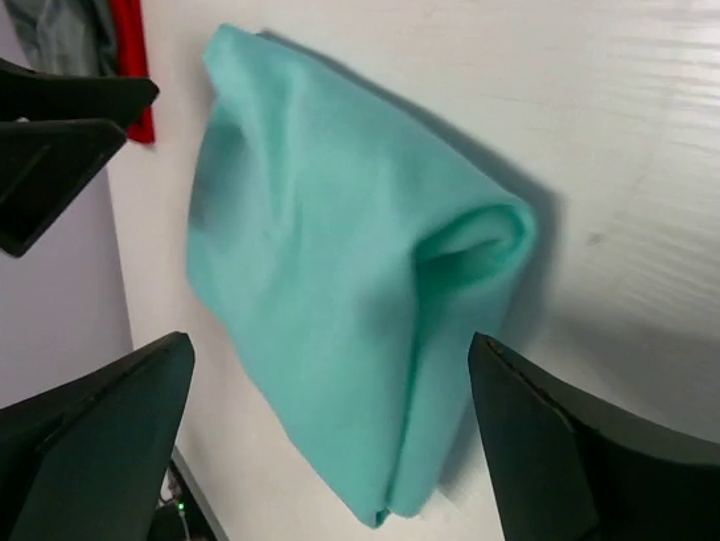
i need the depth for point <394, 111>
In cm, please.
21.9 centimetres.

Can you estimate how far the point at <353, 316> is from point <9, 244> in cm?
18.9 centimetres.

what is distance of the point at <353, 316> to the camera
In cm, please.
20.8 centimetres.

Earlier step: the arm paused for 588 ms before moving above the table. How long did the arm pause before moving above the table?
588 ms

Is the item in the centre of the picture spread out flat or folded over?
It is folded over.

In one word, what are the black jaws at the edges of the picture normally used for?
Gripping

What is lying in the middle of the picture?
A teal cloth

